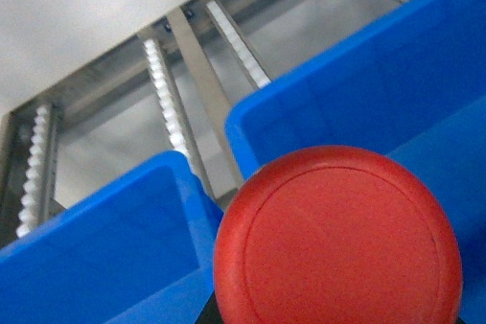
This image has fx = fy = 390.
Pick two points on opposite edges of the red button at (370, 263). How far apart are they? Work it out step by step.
True span ≈ 4.1 cm
Edge pixels: (214, 263), (461, 263)
Apparent span = 461 - 214 = 247 px
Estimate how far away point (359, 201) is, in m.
0.060
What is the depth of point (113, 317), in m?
0.435
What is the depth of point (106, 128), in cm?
97.4
